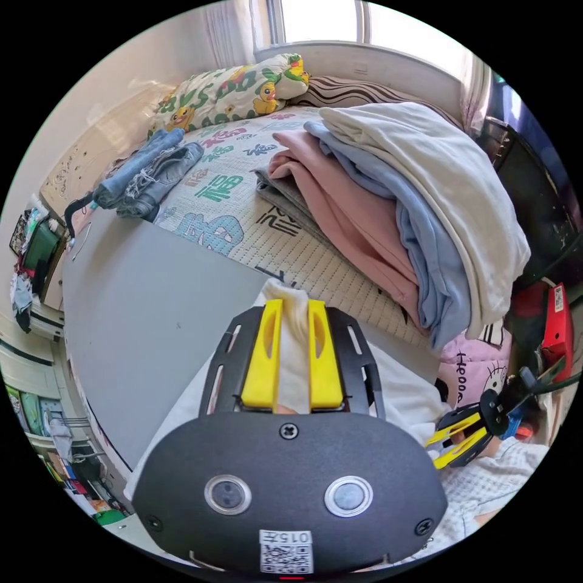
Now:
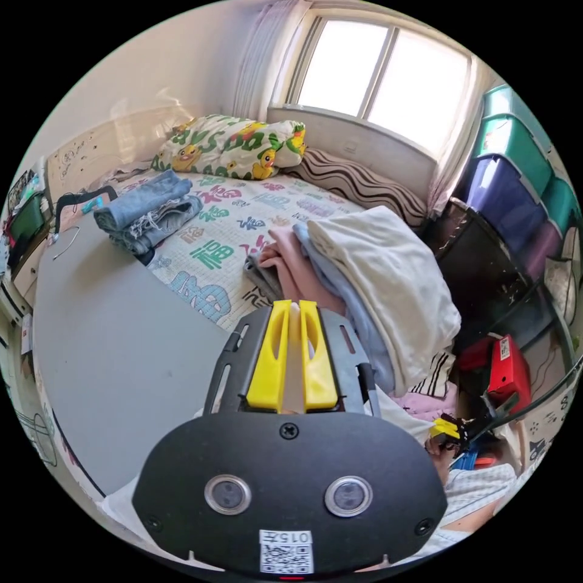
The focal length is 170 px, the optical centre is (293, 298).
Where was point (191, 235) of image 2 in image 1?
[195, 179]
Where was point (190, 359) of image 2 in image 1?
[199, 303]
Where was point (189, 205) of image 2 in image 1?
[185, 150]
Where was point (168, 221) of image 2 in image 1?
[167, 173]
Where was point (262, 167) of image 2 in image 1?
[264, 101]
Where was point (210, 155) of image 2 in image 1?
[204, 108]
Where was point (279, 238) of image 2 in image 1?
[289, 139]
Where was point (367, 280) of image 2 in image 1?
[419, 167]
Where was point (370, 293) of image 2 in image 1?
[428, 181]
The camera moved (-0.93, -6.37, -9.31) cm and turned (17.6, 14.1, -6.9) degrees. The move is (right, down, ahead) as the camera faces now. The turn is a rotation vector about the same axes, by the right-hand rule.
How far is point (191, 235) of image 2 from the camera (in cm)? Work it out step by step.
In image 1: (195, 179)
Lens distortion: too large to triangulate
Estimated depth ≈ 50.7 cm
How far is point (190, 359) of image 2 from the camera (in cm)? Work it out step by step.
In image 1: (199, 303)
Lens distortion: too large to triangulate
Estimated depth ≈ 29.1 cm
